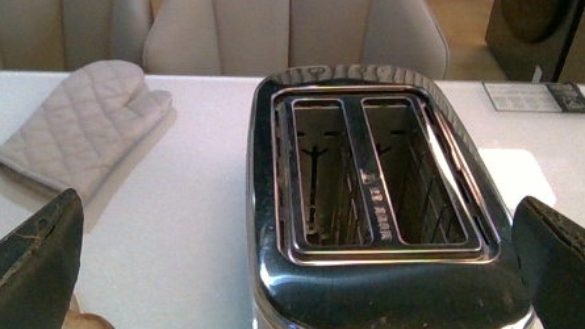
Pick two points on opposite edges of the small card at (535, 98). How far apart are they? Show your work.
True span ~ 13.5 cm
Edges: (489, 98), (584, 98)
Span in pixels = 584 - 489 = 95 px
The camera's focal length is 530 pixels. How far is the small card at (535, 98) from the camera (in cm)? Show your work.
Distance = focal length * true span / span in pixels = 530 * 13.5 / 95 = 75.3 cm
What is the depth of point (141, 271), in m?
0.502
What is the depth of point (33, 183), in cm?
57.0
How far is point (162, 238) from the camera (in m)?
0.536
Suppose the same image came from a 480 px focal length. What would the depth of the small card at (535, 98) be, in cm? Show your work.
Distance = focal length * true span / span in pixels = 480 * 13.5 / 95 = 68.2 cm
